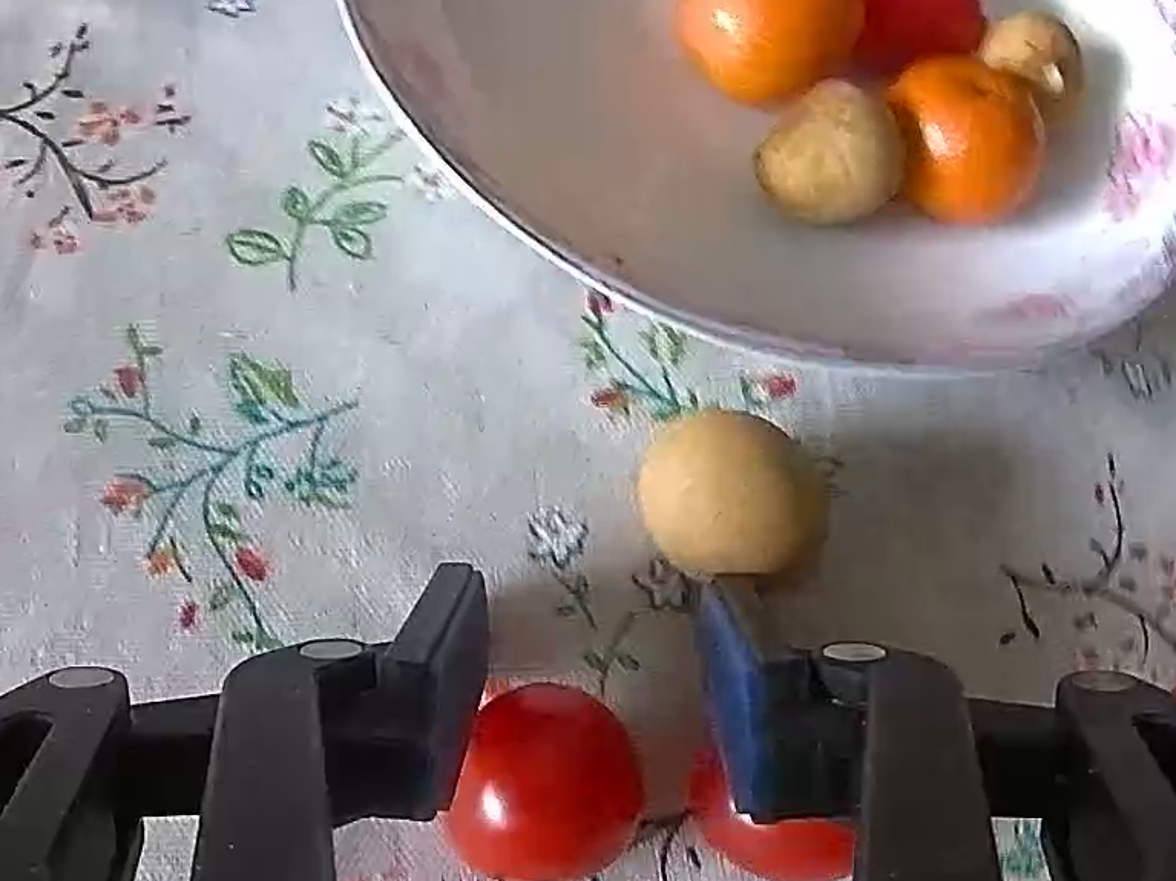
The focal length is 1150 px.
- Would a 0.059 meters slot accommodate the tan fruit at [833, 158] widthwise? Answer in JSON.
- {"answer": true}
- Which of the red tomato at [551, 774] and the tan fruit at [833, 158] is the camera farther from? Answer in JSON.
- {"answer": "tan fruit"}
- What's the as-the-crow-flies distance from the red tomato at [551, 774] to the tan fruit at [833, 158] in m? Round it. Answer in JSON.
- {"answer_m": 0.11}
